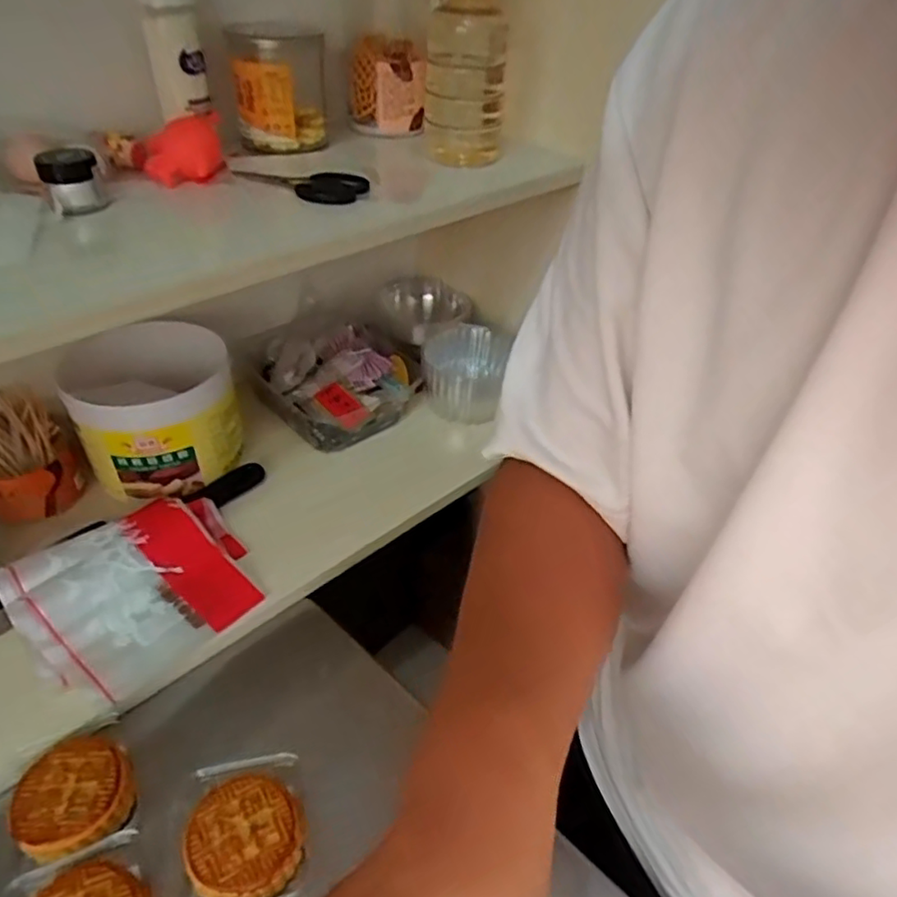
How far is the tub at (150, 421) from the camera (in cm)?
60.2
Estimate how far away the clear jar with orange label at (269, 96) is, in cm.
56.9
